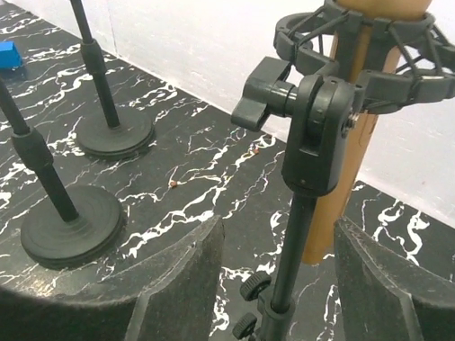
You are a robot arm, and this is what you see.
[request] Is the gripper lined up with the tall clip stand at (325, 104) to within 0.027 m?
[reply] no
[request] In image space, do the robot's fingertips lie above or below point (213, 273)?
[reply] above
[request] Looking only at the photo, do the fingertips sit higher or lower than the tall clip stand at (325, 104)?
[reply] lower
